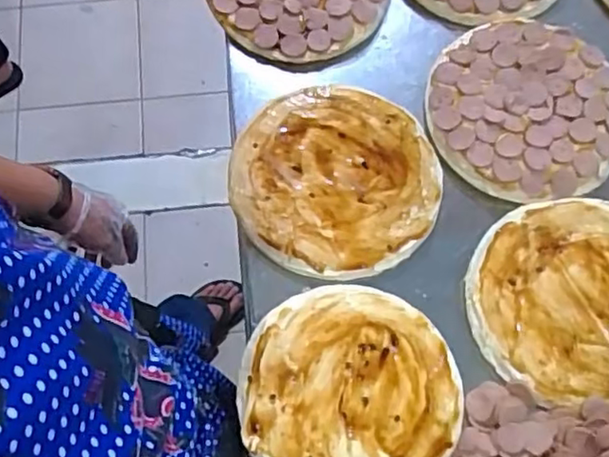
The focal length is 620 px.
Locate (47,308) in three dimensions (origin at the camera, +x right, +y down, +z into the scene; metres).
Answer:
(-0.111, 0.035, 0.269)

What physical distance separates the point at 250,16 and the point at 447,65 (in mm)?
217

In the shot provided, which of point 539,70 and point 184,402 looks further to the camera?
point 539,70

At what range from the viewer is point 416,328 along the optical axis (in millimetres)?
574

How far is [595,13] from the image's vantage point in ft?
2.309

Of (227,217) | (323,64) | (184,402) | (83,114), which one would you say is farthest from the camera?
(83,114)

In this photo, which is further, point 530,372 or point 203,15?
point 203,15

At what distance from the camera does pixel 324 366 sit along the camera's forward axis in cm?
55.5

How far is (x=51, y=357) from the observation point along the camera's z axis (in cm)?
25.5

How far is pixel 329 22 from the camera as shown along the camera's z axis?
0.683 m

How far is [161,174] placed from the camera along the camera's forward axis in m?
1.546

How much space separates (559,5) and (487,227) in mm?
274

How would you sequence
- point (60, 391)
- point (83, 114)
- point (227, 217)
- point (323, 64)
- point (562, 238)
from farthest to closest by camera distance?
point (83, 114) → point (227, 217) → point (323, 64) → point (562, 238) → point (60, 391)

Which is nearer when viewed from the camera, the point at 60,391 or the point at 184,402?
the point at 60,391

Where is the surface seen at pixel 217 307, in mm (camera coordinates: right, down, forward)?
(-191, 175, 1368)

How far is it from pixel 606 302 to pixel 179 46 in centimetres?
138.1

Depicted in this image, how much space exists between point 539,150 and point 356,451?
1.123 feet

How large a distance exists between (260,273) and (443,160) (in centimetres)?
21.7

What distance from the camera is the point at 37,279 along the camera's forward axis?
263 millimetres

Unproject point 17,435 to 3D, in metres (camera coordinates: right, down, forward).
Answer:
(-0.102, 0.074, 0.219)

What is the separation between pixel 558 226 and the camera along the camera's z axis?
60.9 cm

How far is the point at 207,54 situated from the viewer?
164.8cm

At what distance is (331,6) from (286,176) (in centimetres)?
20.6
